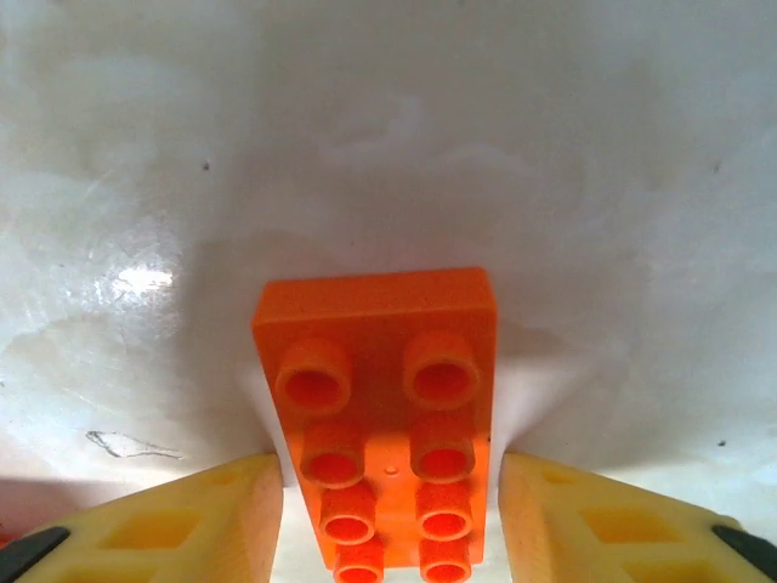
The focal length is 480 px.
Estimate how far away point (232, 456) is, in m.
0.09
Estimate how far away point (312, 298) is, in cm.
6.3
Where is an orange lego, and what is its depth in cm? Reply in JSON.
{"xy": [379, 361], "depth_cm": 6.3}
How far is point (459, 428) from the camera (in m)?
0.07
